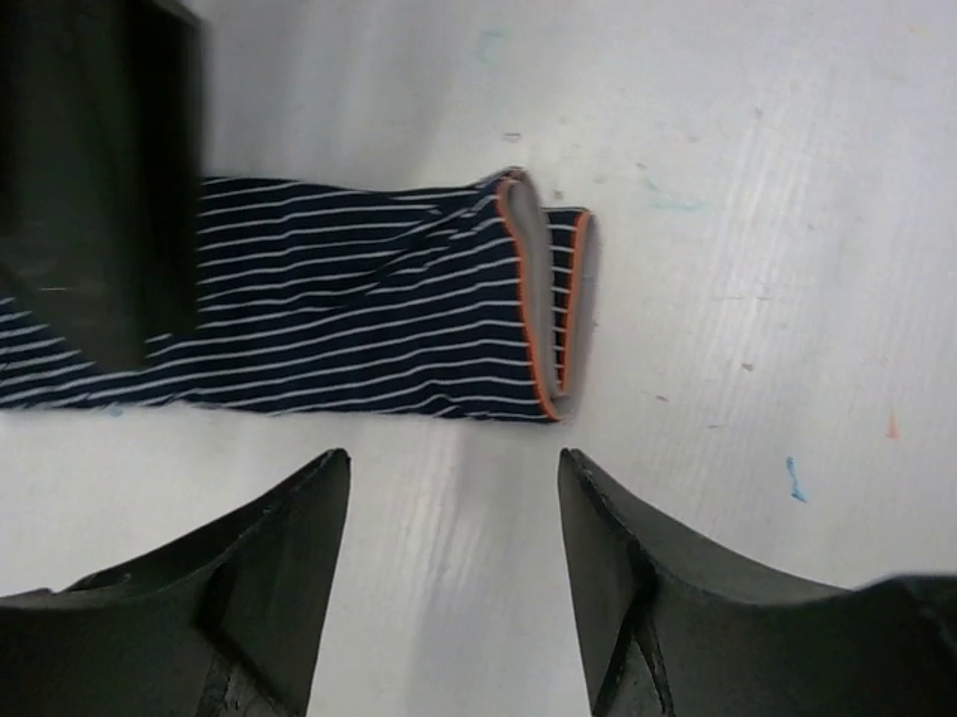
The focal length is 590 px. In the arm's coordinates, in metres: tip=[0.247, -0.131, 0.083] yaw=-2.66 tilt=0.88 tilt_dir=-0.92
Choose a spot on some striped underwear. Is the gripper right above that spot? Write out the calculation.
Striped underwear: at (434, 302)
Going straight down, the gripper lands at: (502, 432)
Offset right in the image ≈ -0.024 m
Offset up in the image ≈ 0.049 m
Image right, in the arm's axes = (cos(yaw), sin(yaw)) = (cos(-2.66), sin(-2.66)) = (-0.886, -0.463)
Image up, in the arm's axes = (-sin(yaw), cos(yaw)) = (0.463, -0.886)
Move = offset right * image right + offset up * image up = -0.024 * (-0.886, -0.463) + 0.049 * (0.463, -0.886) = (0.044, -0.032) m
Goal = tip + move = (0.247, -0.131) + (0.044, -0.032) = (0.291, -0.163) m
Length of the move = sqrt(0.044^2 + (-0.032)^2) = 0.054 m
Lined up (within 0.02 m)? 0.054 >= 0.02, so no
